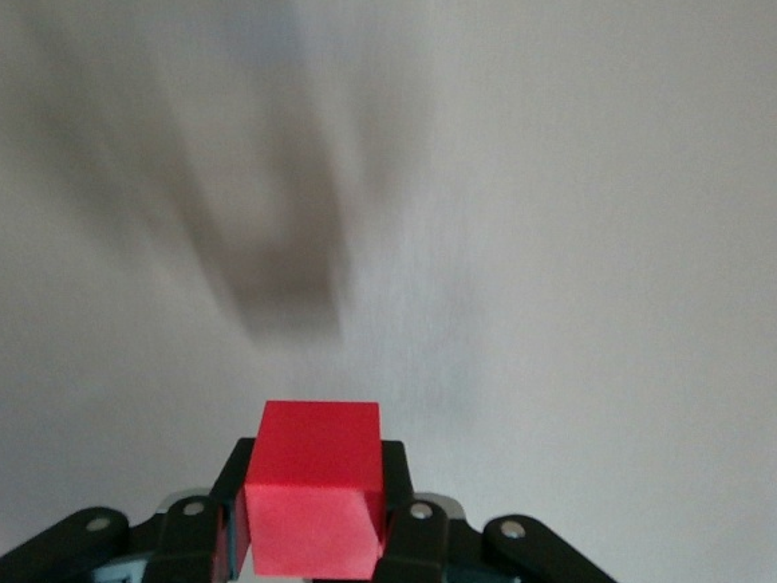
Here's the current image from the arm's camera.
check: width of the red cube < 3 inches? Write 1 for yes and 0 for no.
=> 1
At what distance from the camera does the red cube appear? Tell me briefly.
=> Close to 5 inches.
